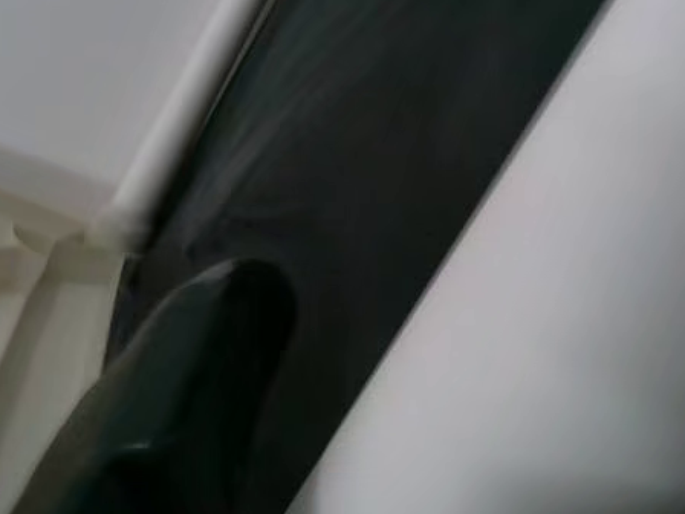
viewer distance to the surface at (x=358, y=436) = 0.076 m
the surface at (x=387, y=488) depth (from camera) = 0.070 m
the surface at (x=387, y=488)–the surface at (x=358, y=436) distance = 0.008 m
